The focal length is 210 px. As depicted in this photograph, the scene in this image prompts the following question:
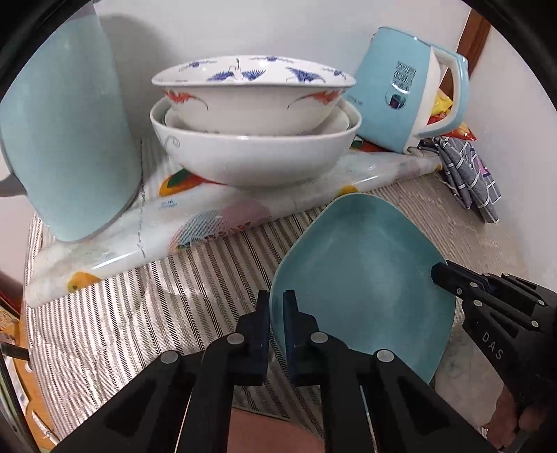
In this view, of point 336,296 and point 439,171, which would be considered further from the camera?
point 439,171

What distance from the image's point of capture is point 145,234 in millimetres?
135

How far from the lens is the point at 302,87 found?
0.10m

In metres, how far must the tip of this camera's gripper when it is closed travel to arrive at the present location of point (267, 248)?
0.05

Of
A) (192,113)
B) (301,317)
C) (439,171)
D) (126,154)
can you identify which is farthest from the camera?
(439,171)

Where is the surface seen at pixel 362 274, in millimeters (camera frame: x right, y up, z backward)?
(69, -25, -157)

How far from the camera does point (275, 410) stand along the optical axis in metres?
0.11

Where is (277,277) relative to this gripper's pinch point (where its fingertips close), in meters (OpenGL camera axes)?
(0.002, 0.014, 0.009)

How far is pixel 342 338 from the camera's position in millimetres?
136

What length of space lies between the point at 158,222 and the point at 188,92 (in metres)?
0.10

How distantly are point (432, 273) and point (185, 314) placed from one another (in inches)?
7.97

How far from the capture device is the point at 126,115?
0.432 feet

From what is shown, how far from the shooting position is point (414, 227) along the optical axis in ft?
0.50

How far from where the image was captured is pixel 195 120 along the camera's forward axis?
4.87 inches

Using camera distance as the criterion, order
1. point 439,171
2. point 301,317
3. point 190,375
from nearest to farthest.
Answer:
point 190,375, point 301,317, point 439,171

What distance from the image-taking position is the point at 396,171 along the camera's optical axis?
0.22 meters

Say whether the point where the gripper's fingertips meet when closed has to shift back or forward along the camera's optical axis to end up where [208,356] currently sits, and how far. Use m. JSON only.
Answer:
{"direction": "back", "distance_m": 0.065}

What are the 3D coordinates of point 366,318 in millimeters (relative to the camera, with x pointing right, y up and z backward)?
(70, -58, -145)

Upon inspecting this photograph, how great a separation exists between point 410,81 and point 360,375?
328 millimetres

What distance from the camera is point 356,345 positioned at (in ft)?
0.44

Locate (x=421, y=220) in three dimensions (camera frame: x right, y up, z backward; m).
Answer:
(0.188, 0.028, -0.228)

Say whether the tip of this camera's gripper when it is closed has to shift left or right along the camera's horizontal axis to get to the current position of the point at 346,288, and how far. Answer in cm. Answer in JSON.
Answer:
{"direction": "right", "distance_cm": 5.4}

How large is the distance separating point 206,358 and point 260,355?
0.066 feet

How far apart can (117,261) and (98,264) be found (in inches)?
0.69

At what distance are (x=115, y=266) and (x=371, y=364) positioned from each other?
0.552 feet

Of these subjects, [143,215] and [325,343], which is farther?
[143,215]

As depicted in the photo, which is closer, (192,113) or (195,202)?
(192,113)
